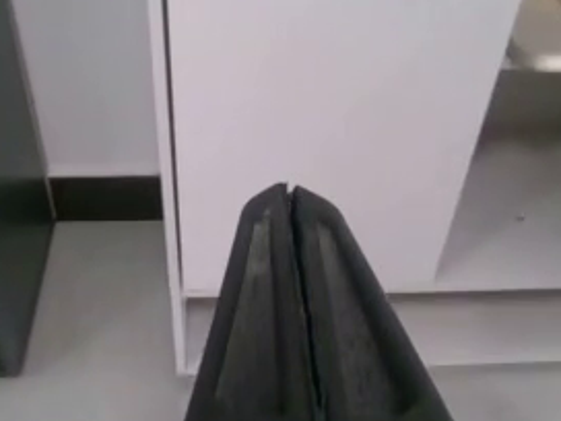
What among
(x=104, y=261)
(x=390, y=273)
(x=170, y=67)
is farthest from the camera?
(x=104, y=261)

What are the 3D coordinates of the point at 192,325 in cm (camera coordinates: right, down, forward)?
(-8.9, 11.4, 67.0)

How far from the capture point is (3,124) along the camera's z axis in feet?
2.106

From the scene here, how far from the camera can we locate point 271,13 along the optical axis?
43.6cm

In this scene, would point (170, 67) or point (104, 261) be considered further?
point (104, 261)

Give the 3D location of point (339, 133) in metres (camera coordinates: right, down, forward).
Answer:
(0.041, -0.056, 0.507)

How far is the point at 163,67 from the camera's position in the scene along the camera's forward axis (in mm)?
451

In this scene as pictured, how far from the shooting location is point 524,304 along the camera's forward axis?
0.737 meters

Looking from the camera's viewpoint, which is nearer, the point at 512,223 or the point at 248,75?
the point at 248,75

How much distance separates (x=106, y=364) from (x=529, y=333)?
44.3 cm

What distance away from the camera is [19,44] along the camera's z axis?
0.696m

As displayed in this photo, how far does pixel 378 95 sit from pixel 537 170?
351 millimetres

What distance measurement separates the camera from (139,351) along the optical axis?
2.361 ft

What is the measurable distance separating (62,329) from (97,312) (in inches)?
1.66

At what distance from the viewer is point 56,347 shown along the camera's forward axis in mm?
715

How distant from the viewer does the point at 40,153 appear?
778mm

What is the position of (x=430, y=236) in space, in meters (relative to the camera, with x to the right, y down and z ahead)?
(0.125, 0.023, 0.594)

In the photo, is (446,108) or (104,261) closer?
(446,108)

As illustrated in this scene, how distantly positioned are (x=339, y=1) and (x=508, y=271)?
34.8 cm

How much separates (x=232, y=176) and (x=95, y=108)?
316 millimetres

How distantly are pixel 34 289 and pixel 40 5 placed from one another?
0.305 m

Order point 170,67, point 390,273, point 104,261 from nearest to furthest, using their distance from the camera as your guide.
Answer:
point 170,67
point 390,273
point 104,261

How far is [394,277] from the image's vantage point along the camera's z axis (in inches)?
24.61
